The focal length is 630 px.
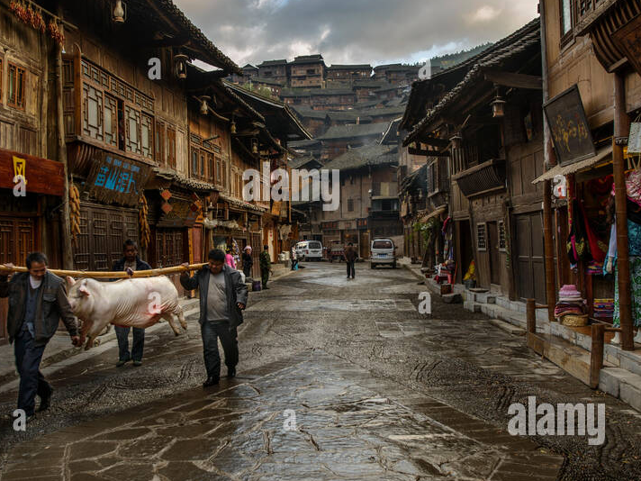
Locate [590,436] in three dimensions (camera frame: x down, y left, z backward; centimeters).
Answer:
(185, -255, -611)

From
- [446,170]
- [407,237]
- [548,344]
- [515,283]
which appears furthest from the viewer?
[407,237]

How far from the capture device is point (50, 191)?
38.8ft

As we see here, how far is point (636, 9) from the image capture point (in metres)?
7.88

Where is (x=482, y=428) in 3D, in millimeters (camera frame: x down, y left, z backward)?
(1874, -1607, -6384)

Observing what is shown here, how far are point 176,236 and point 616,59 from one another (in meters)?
15.1

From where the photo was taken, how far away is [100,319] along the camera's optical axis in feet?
26.5

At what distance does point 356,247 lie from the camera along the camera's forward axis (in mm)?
61327

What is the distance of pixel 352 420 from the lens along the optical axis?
21.6ft

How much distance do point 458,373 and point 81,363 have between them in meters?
6.09

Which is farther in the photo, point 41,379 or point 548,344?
point 548,344

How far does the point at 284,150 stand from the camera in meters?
38.8

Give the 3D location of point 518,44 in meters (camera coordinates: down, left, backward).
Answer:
(-4.48, -4.49, -14.43)

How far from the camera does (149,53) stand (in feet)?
58.6

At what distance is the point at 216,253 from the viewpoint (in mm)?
8500

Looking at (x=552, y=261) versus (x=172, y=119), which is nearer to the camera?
(x=552, y=261)

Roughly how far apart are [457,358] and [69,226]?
813cm

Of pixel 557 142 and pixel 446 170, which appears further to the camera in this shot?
pixel 446 170

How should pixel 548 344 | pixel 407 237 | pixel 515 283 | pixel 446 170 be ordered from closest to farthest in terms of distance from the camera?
pixel 548 344 → pixel 515 283 → pixel 446 170 → pixel 407 237

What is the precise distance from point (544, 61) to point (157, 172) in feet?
34.4

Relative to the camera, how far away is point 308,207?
65.1 meters

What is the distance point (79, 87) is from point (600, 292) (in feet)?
36.1

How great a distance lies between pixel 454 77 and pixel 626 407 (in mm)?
18360
